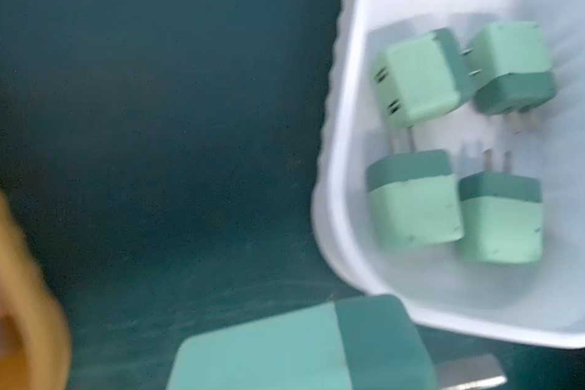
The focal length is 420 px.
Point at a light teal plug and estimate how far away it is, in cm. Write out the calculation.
Position in the image: (421, 72)
Endpoints: (376, 93), (465, 63)
Apparent size = sqrt((465 - 376)^2 + (93 - 63)^2) = 94 px
True size ≈ 5.0 cm
Depth = focal length * true size / apparent size = 420 * 5.0 / 94 = 22.3 cm
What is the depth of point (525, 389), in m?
0.24
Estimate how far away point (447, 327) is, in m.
0.17
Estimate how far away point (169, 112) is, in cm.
20.4
